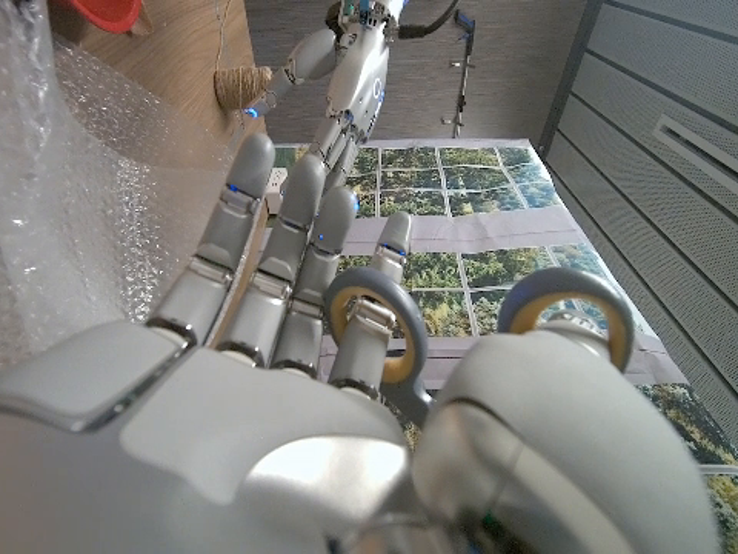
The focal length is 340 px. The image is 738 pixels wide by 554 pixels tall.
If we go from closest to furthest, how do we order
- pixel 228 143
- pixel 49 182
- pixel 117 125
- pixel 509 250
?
1. pixel 49 182
2. pixel 117 125
3. pixel 228 143
4. pixel 509 250

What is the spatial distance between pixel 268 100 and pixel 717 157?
157.4cm

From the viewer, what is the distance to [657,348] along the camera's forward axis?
0.610m

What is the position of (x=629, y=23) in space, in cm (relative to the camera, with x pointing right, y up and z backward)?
(116.4, 105.1, -167.2)

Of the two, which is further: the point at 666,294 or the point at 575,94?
the point at 575,94

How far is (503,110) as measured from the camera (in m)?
2.156

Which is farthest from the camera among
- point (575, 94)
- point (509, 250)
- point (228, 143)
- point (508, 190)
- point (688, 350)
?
point (575, 94)

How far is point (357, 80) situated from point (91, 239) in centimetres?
29.9

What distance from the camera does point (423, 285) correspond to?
769 millimetres

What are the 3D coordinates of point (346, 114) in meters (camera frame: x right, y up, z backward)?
(-0.026, 0.162, -0.375)

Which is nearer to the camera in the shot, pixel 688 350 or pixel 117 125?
pixel 117 125

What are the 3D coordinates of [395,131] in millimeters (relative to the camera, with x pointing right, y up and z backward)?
(156, 835, -2182)

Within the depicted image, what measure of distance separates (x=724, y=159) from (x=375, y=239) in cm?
123.5

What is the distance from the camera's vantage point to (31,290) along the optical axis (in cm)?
19.7

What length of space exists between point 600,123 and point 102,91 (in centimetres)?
214.7

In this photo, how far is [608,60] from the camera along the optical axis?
1790mm

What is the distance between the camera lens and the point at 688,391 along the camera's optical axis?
560 mm

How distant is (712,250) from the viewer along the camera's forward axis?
4.162 feet

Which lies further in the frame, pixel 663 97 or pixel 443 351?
pixel 663 97

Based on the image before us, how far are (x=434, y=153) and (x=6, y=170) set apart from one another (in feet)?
3.848

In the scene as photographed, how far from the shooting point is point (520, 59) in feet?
6.571

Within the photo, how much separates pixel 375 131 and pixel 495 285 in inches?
66.17

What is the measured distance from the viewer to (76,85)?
1.000ft
